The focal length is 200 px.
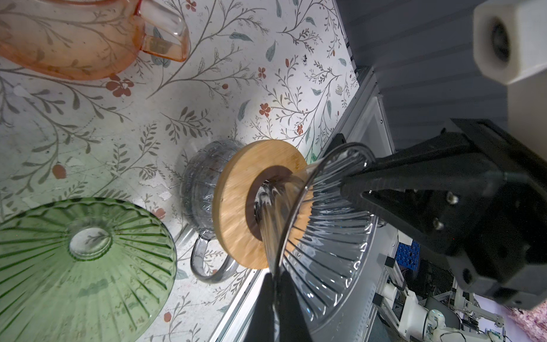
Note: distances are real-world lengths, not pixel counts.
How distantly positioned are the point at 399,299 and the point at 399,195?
85.4 cm

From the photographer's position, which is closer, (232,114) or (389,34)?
(232,114)

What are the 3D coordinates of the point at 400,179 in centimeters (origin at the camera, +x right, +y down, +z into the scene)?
(8.2, 0.5, 12.7)

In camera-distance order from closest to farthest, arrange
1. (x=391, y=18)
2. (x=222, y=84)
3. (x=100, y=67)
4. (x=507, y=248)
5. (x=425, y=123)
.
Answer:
(x=507, y=248)
(x=100, y=67)
(x=222, y=84)
(x=391, y=18)
(x=425, y=123)

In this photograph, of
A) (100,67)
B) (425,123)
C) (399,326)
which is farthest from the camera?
(399,326)

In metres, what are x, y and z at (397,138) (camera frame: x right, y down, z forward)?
(0.379, -0.093, 0.602)

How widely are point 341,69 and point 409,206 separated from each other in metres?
0.333

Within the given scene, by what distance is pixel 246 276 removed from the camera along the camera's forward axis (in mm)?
285

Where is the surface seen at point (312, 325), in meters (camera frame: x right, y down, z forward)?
(0.026, 0.094, 0.128)

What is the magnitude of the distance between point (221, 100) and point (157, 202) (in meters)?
0.128

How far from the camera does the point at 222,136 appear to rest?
0.803 feet

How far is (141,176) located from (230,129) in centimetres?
10.8

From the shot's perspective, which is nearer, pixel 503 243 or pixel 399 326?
pixel 503 243

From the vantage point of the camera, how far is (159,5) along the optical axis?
13.3cm

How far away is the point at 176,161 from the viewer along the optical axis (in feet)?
0.697

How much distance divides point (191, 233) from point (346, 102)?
37.8cm

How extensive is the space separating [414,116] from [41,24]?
0.660 meters

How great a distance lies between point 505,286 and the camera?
0.105 meters

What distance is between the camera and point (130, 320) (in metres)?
0.136

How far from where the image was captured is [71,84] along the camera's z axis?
158mm

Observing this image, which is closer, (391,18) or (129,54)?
(129,54)

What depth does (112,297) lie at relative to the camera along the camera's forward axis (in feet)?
0.492

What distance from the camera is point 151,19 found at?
0.431 feet
